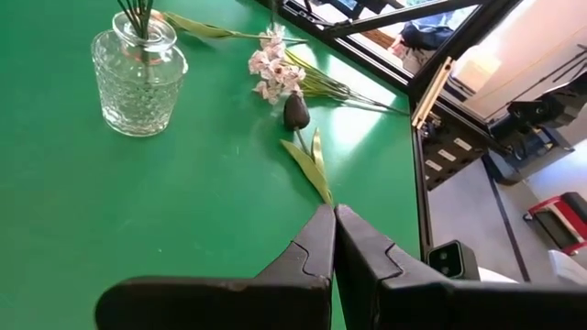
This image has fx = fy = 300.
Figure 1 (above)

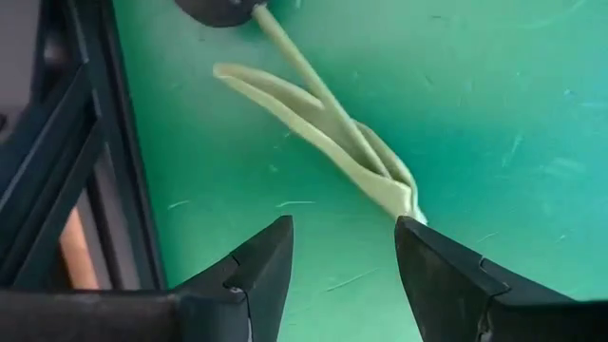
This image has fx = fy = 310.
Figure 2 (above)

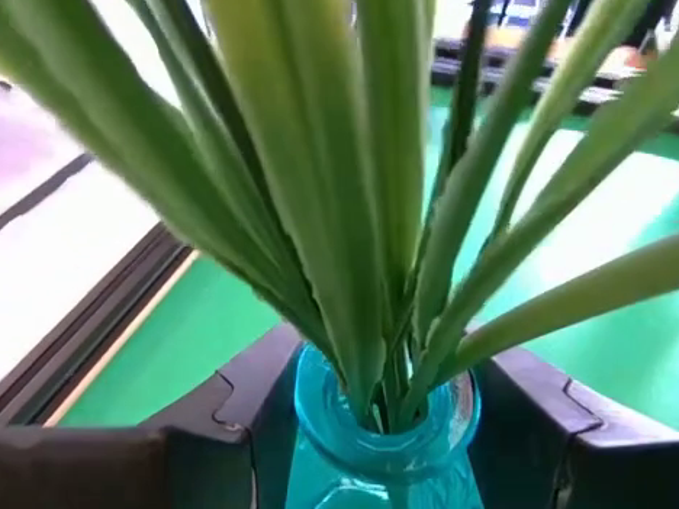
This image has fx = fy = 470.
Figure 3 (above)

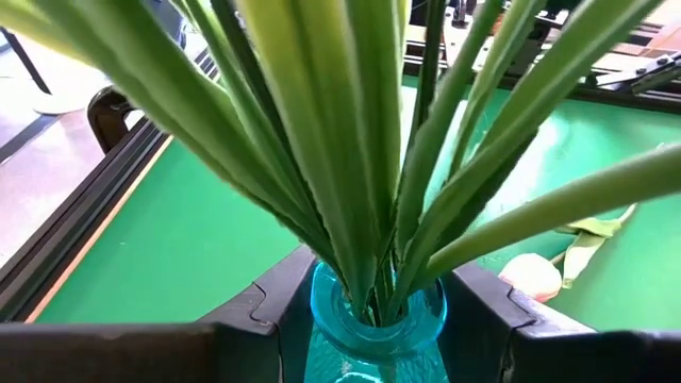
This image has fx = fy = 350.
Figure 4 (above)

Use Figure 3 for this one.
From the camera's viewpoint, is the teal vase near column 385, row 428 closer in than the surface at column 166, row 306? Yes
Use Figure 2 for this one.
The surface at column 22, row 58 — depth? 3.8 in
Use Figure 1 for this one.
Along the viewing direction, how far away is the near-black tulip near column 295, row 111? 15.5 in
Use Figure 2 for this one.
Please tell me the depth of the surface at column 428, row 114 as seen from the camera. 4.7 in
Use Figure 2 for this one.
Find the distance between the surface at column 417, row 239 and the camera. 3.2 in
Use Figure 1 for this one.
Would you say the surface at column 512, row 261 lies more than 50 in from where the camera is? Yes
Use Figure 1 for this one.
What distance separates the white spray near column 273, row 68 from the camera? 16.7 in
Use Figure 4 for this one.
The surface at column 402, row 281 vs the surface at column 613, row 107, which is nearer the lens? The surface at column 402, row 281
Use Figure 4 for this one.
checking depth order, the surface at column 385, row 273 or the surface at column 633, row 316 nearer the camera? The surface at column 385, row 273
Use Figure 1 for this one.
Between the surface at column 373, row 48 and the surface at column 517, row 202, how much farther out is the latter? 54.0 in
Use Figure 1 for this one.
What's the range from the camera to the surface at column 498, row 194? 78.8 in
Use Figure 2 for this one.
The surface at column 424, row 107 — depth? 4.6 in
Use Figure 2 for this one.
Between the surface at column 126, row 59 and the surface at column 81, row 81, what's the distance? 0.9 in
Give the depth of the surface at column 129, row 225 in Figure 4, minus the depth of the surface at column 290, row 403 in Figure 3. 5.7 in
